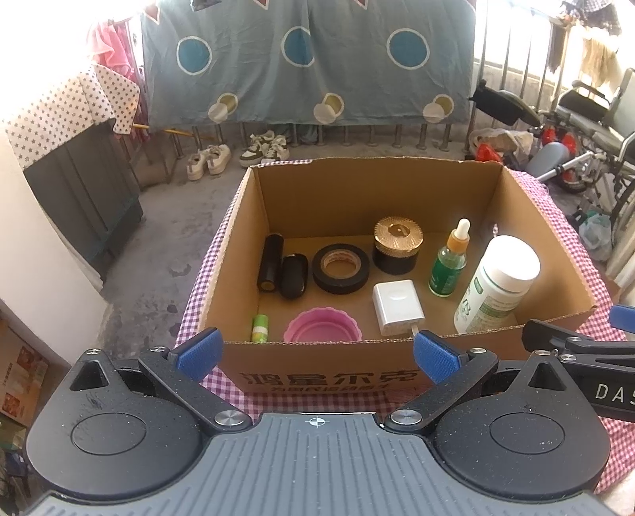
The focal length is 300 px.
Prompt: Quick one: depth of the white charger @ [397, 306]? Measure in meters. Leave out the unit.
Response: 0.27

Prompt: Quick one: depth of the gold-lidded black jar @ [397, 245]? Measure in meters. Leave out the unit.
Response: 0.30

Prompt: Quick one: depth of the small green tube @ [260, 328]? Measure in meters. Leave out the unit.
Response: 0.28

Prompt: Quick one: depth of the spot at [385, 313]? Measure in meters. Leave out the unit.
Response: 0.26

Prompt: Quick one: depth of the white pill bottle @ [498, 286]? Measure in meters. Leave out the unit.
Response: 0.20

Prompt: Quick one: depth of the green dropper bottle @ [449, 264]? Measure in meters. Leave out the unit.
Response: 0.27

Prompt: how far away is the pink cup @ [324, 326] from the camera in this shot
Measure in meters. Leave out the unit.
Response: 0.28

